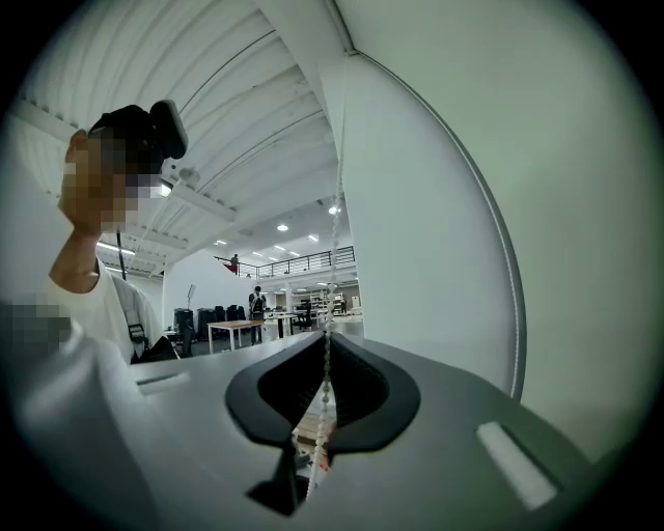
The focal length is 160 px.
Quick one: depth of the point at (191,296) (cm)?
Approx. 332.2cm.

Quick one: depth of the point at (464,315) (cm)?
Approx. 16.0cm.

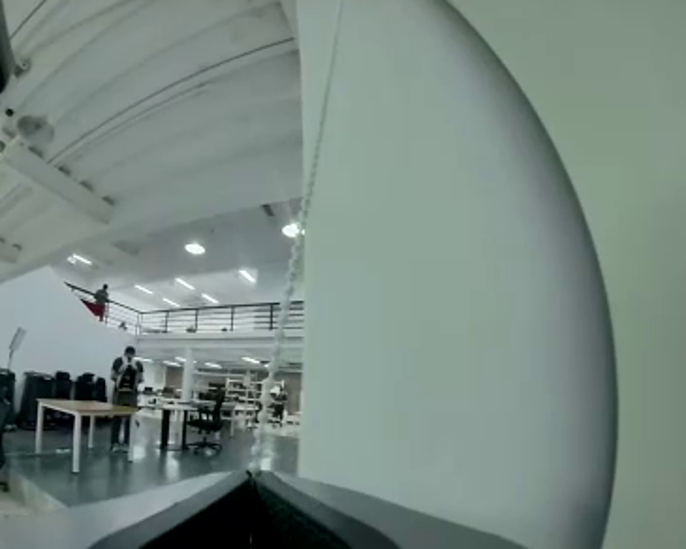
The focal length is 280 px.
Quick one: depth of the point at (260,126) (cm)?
Approx. 151.4cm.

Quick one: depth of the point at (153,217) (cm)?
Approx. 173.4cm.

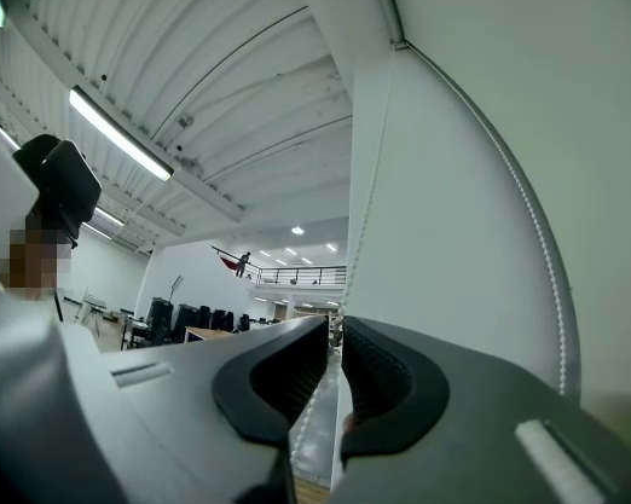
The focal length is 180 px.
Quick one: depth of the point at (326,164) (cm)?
Approx. 141.1cm.

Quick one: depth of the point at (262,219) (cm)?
Approx. 205.9cm.

